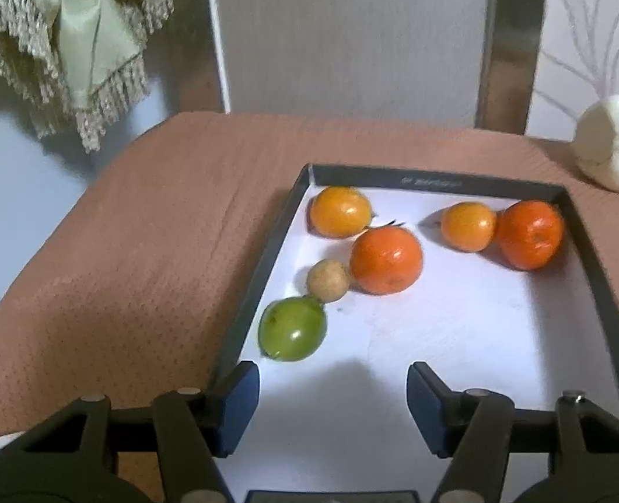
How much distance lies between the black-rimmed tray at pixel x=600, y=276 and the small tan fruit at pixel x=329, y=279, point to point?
14.4 cm
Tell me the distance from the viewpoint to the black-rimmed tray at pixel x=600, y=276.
18.9 cm
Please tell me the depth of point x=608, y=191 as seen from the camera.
31.3 cm
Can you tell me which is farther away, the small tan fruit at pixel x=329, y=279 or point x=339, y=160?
point x=339, y=160
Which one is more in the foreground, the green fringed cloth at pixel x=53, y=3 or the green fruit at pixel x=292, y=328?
the green fruit
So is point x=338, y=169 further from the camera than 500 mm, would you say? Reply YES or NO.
NO
